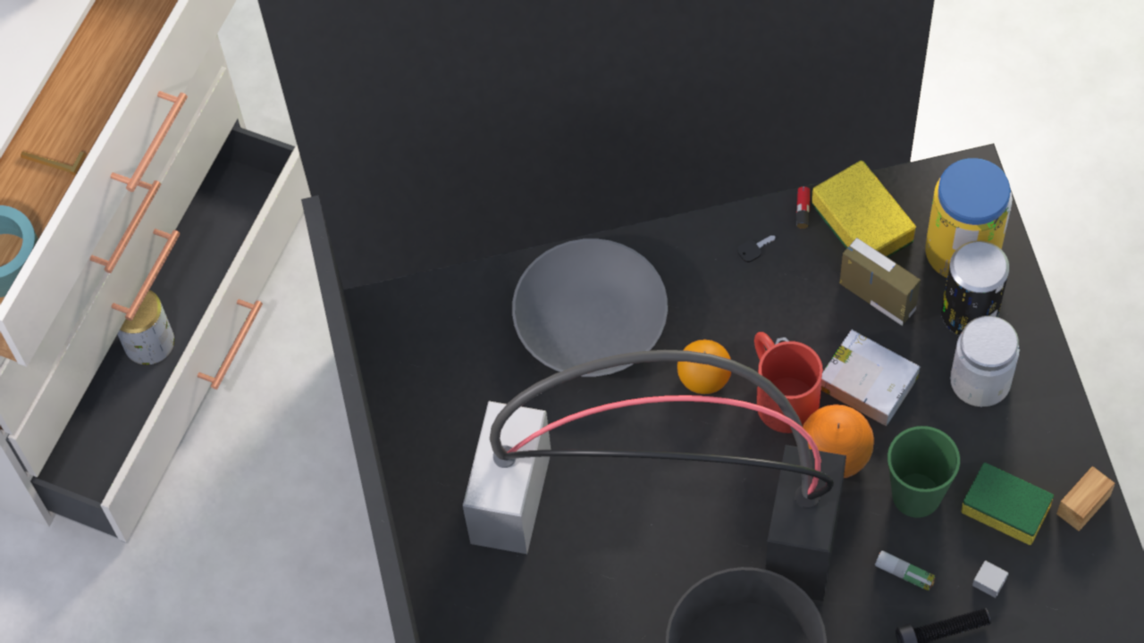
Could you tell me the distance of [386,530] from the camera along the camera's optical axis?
8.537ft

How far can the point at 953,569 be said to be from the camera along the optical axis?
2774 mm

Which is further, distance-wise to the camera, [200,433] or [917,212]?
[200,433]

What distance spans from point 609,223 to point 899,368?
0.755 m

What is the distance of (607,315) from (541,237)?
1.929ft

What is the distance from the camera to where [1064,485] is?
281.4cm

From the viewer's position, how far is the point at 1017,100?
3.811m

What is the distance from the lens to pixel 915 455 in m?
2.791

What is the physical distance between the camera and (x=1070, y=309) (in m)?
3.645

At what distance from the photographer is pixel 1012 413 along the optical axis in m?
2.857

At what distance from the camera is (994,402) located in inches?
112.24

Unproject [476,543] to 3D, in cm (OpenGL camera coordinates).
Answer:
(-10.7, -24.9, -280.5)

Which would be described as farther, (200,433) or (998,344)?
(200,433)

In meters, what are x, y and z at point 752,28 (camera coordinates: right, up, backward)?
(0.228, 0.370, -3.159)

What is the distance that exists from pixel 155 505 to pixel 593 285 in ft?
3.030

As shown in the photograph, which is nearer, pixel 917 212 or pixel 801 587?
pixel 801 587

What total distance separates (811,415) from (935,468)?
150 mm
